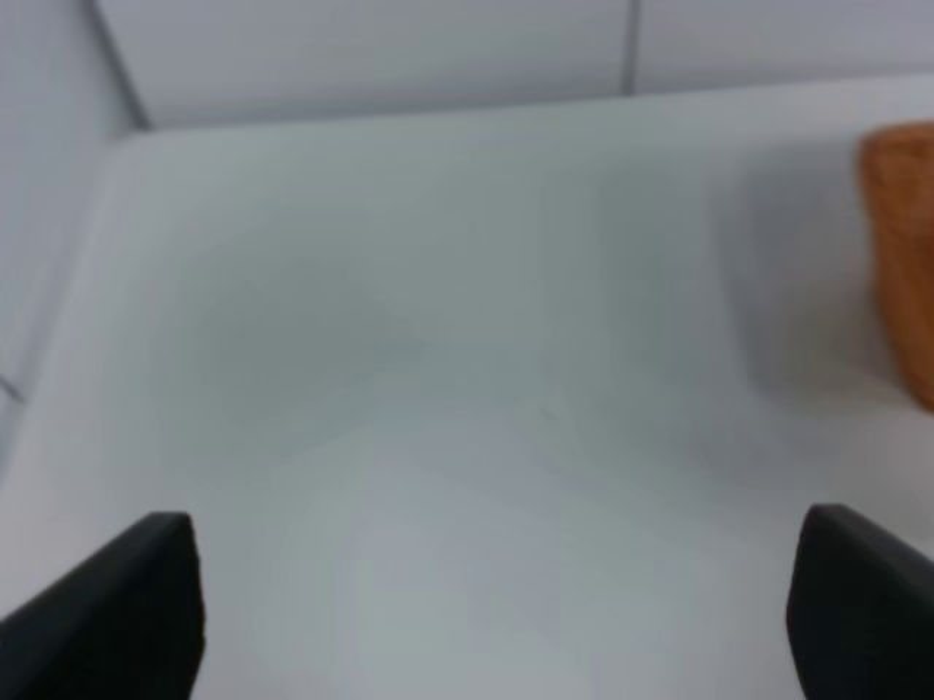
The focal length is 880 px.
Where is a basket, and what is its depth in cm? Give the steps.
Pixel: (905, 248)
Endpoints: (895, 126), (895, 362)
Apparent size = 362 - 126 = 236 px
Real size ≈ 14.8 cm
Distance from the camera = focal length × real size / apparent size = 880 × 14.8 / 236 = 55.2 cm
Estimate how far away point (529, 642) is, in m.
0.46
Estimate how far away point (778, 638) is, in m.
0.45
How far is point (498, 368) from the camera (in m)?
0.56
